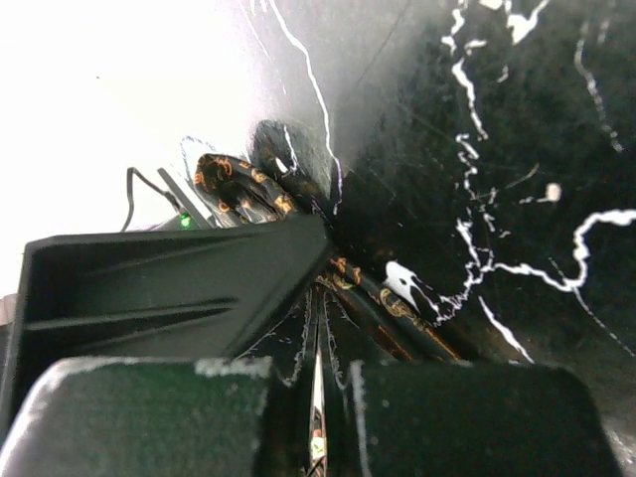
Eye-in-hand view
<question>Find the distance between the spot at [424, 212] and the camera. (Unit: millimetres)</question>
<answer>about 78 millimeters</answer>
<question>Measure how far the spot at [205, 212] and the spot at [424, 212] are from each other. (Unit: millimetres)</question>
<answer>about 390 millimeters</answer>
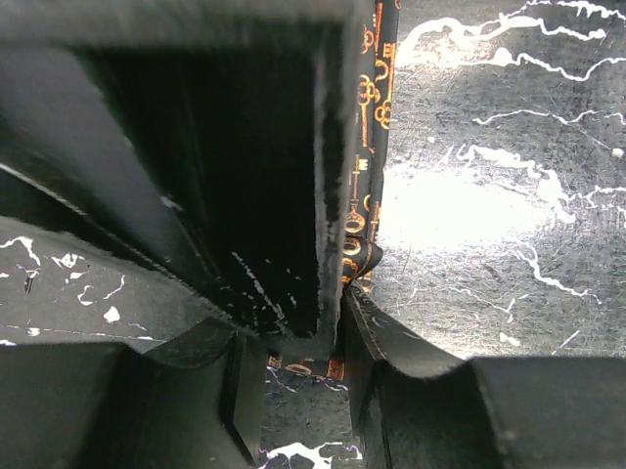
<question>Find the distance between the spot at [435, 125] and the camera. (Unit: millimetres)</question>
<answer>about 154 millimeters</answer>
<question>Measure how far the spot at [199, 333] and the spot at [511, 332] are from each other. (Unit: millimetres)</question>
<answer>about 127 millimeters</answer>
